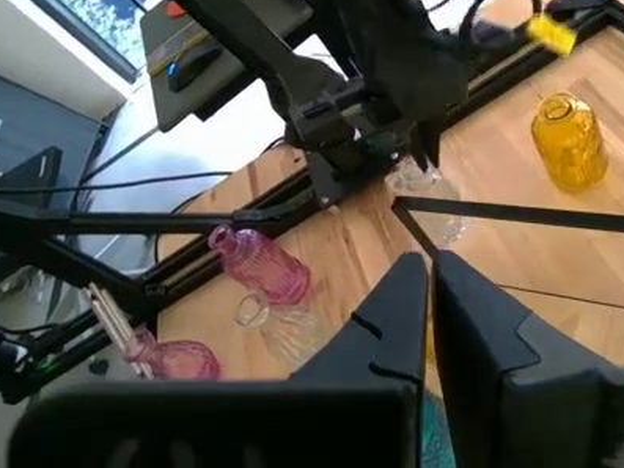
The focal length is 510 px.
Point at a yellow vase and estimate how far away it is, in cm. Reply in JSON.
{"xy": [568, 142], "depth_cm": 46.7}
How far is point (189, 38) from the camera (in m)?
1.05
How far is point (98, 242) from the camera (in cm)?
68.1
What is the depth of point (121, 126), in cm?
324.2
